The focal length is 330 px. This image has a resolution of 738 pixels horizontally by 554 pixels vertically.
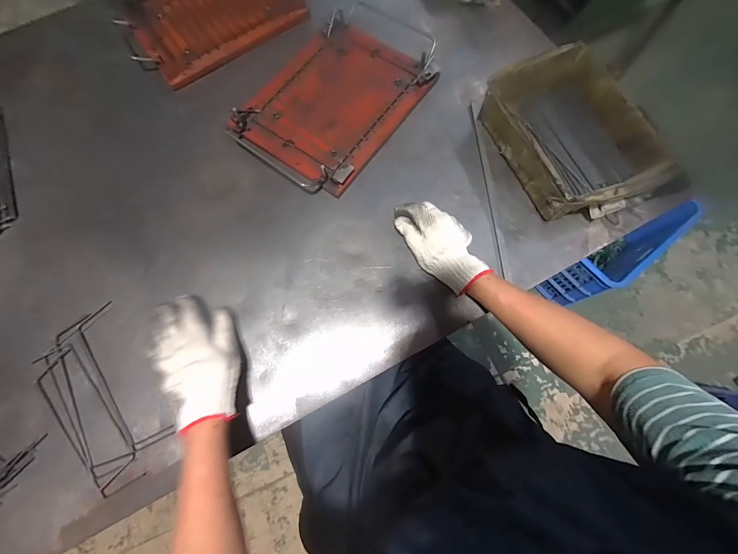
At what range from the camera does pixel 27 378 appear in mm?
463

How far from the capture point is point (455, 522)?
27.2 centimetres

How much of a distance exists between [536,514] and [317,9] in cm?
83.1

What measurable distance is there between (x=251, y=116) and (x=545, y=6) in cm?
182.8

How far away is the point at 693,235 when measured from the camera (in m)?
1.200

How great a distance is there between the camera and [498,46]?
60.2 centimetres

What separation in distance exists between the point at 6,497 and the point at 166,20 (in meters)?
0.827

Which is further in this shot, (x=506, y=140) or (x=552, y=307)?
(x=506, y=140)

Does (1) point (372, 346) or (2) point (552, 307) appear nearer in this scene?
(2) point (552, 307)

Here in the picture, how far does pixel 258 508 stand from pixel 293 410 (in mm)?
811

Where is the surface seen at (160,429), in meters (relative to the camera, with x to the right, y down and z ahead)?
(-0.288, 0.210, 0.457)

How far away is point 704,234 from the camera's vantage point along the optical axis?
47.06 inches

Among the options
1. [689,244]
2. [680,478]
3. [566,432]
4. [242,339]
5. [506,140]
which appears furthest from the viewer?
[689,244]

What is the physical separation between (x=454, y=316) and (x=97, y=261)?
0.554 meters

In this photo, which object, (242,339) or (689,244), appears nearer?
(242,339)

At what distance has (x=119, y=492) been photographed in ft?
1.422

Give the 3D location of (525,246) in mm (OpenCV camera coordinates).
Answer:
(239, -46, 506)

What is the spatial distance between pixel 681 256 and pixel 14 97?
191.2 cm

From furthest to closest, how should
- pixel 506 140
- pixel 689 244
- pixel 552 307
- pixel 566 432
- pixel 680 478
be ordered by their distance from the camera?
pixel 689 244 > pixel 566 432 > pixel 506 140 > pixel 552 307 > pixel 680 478

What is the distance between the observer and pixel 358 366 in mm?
473

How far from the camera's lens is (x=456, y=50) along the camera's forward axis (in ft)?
2.032

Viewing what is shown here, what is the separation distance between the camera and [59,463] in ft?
1.441

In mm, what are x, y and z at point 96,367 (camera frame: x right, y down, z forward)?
(-389, 130, 472)
